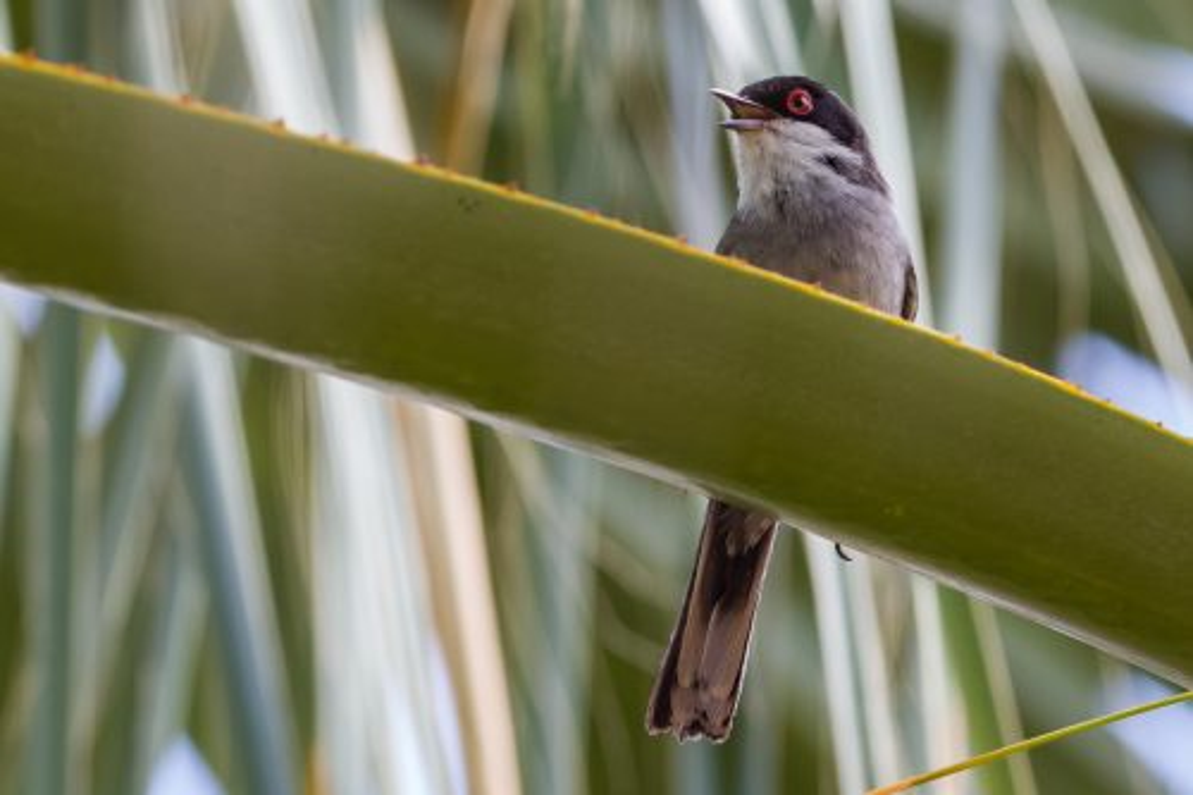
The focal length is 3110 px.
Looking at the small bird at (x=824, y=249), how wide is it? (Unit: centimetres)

4.0

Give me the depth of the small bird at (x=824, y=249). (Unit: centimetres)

61.0

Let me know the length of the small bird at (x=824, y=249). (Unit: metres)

0.130

